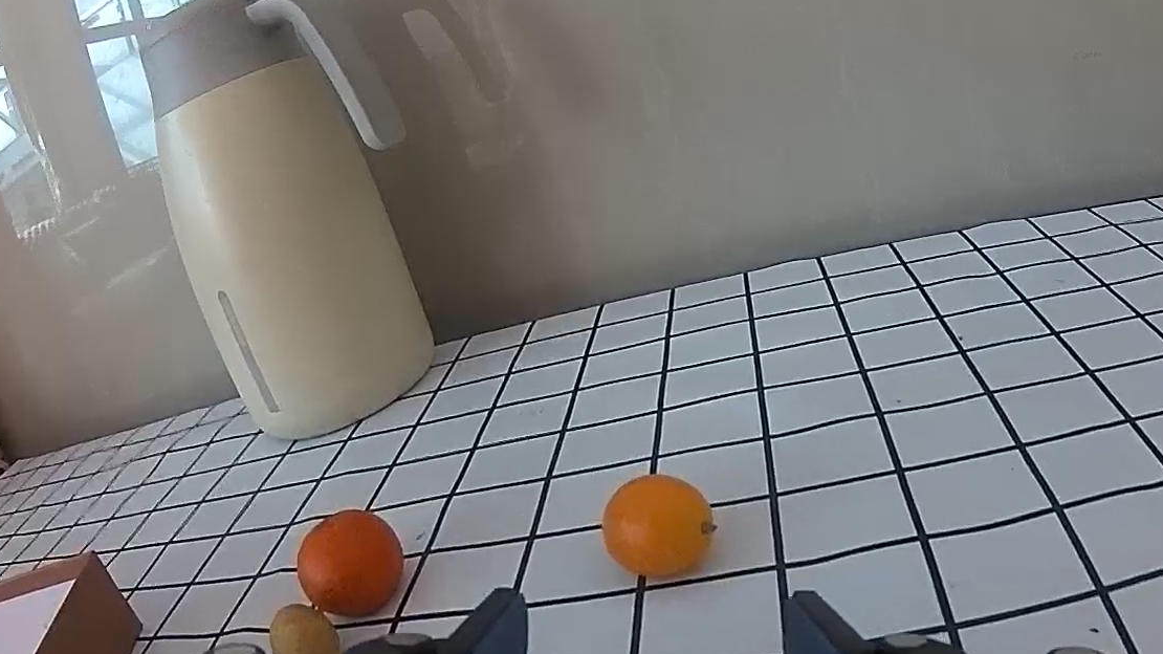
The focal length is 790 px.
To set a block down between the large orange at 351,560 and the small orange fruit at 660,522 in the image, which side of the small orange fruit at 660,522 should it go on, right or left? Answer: Left.
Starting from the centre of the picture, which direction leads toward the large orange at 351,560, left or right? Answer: Left.
